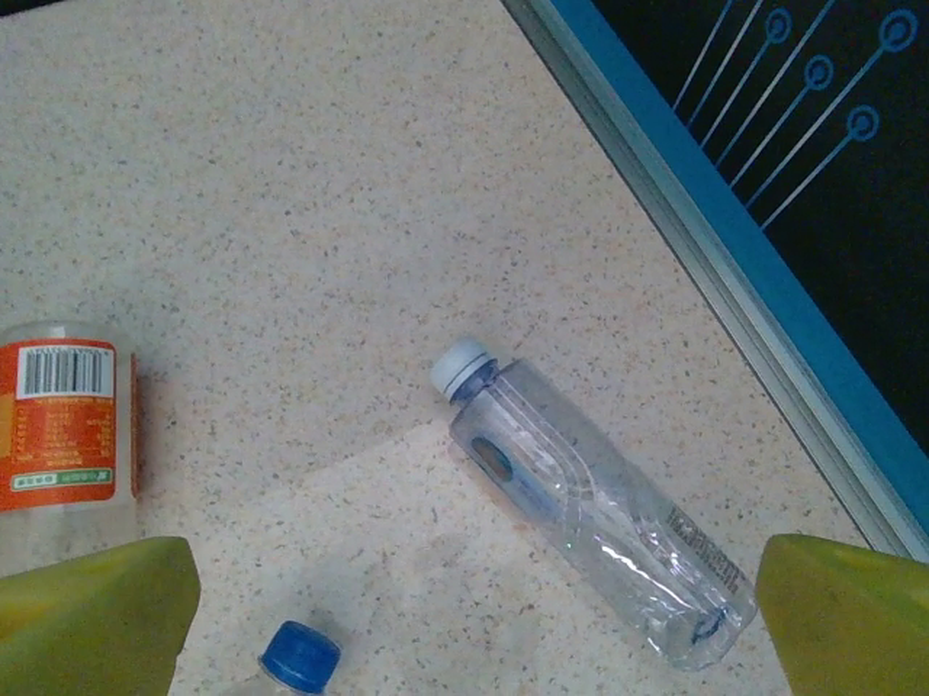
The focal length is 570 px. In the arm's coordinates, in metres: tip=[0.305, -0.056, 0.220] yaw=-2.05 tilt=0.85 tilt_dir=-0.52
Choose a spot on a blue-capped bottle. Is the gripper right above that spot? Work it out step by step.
Blue-capped bottle: at (643, 554)
Where the gripper would land: (456, 580)
Gap right in the image ~ 0.081 m
Gap up in the image ~ 0.009 m
Image right, in the arm's axes = (cos(yaw), sin(yaw)) = (cos(-2.05), sin(-2.05)) = (-0.461, -0.887)
Image up, in the arm's axes = (-sin(yaw), cos(yaw)) = (0.887, -0.461)
Move = gap right * image right + gap up * image up = 0.081 * (-0.461, -0.887) + 0.009 * (0.887, -0.461) = (-0.029, -0.076) m
Target = tip + move = (0.305, -0.056) + (-0.029, -0.076) = (0.276, -0.132) m
Distance to move = sqrt((-0.029)**2 + (-0.076)**2) = 0.081 m
Lined up (within 0.02 m)? 0.081 >= 0.02, so no
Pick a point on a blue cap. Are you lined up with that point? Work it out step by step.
Blue cap: at (301, 659)
Where the gripper would land: (456, 580)
Gap right in the image ~ -0.065 m
Gap up in the image ~ -0.031 m
Image right, in the arm's axes = (cos(yaw), sin(yaw)) = (cos(-2.05), sin(-2.05)) = (-0.461, -0.887)
Image up, in the arm's axes = (-sin(yaw), cos(yaw)) = (0.887, -0.461)
Move = gap right * image right + gap up * image up = -0.065 * (-0.461, -0.887) + (-0.031) * (0.887, -0.461) = (0.002, 0.072) m
Target = tip + move = (0.305, -0.056) + (0.002, 0.072) = (0.307, 0.016) m
Distance to move = sqrt(0.002**2 + 0.072**2) = 0.072 m
Lined up (within 0.02 m)? 0.072 >= 0.02, so no
